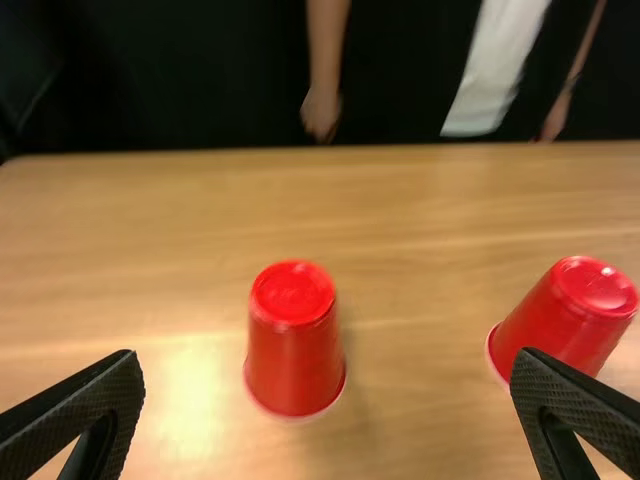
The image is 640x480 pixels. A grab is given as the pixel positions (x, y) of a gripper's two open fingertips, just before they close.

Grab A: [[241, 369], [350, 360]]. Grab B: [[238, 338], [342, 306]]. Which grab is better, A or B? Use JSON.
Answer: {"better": "B", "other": "slips"}

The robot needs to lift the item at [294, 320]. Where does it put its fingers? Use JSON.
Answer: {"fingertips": [[235, 329], [349, 326]]}

